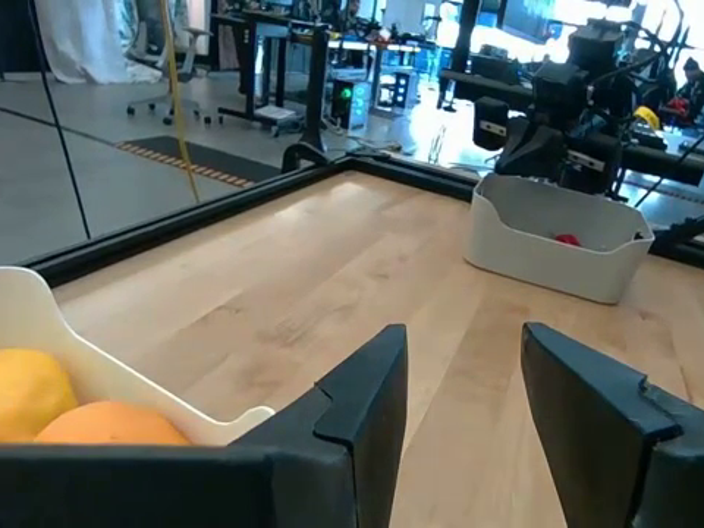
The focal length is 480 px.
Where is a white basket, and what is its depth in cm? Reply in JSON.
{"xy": [527, 211], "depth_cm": 60.9}
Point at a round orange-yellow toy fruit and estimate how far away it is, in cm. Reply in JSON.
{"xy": [103, 423], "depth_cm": 19.3}
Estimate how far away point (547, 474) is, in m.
0.28
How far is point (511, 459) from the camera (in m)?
0.29
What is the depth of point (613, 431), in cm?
6.5
